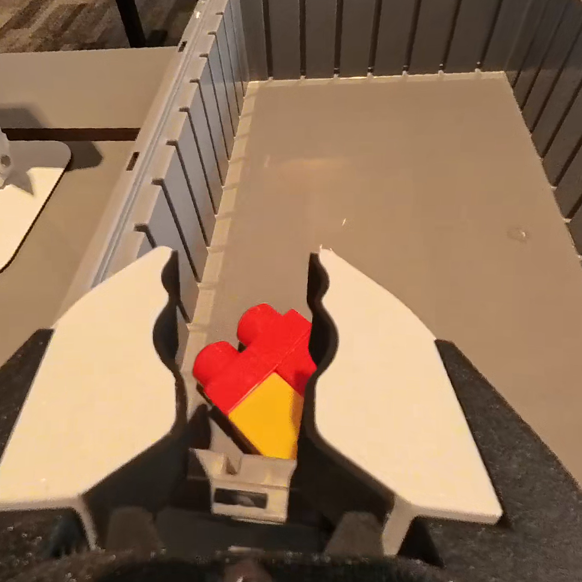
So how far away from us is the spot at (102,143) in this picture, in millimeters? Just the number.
390
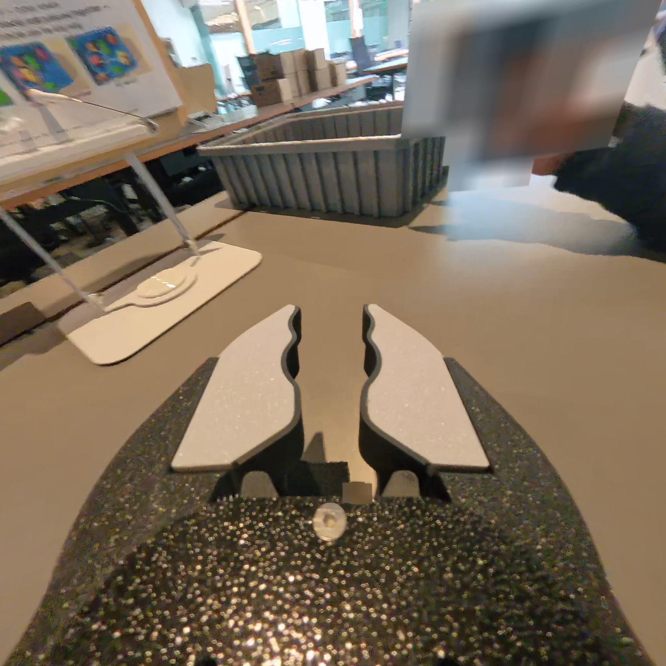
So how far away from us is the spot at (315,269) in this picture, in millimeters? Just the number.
343
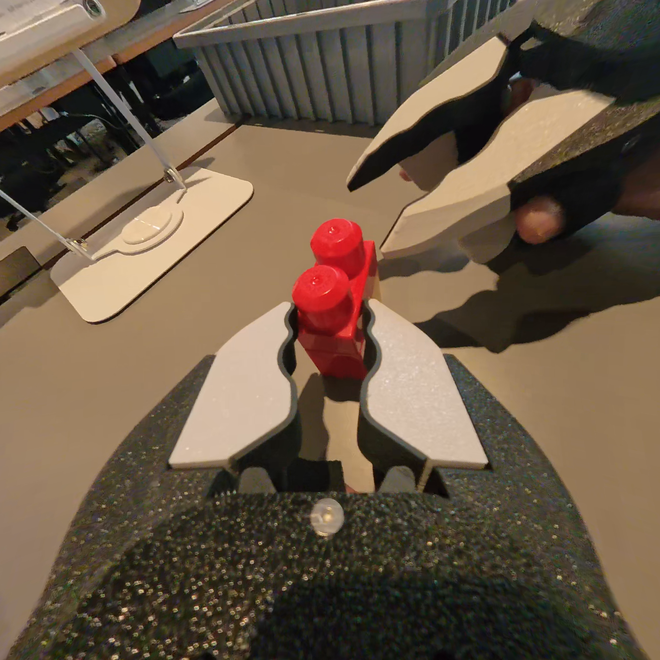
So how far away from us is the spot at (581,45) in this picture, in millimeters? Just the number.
106
